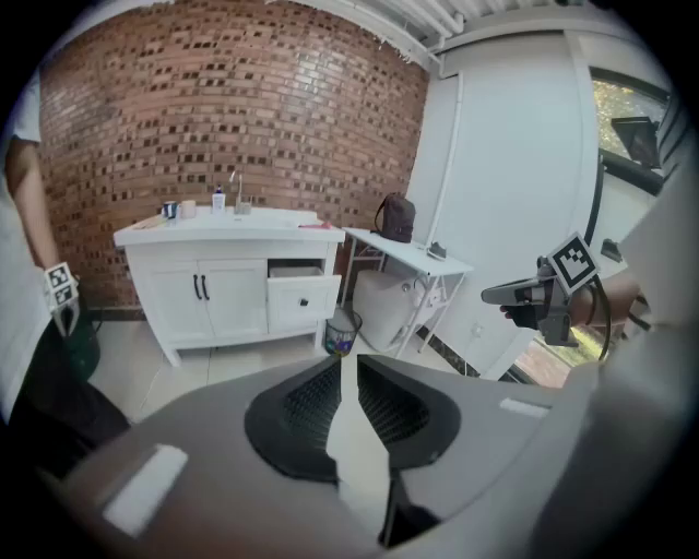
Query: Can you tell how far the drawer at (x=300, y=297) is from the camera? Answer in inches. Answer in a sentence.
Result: The drawer at (x=300, y=297) is at a depth of 25.2 inches.
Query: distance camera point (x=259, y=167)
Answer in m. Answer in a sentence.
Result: The z-distance from the camera to point (x=259, y=167) is 0.827 metres.
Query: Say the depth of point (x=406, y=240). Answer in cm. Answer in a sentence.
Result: The distance between the lens and point (x=406, y=240) is 115.3 centimetres.
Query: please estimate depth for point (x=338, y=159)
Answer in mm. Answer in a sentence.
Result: The distance between the lens and point (x=338, y=159) is 1037 millimetres.
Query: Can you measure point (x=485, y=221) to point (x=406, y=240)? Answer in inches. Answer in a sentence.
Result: Point (x=406, y=240) lies at a distance from point (x=485, y=221) of about 22.8 inches.
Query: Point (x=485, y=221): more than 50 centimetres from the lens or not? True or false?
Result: True.
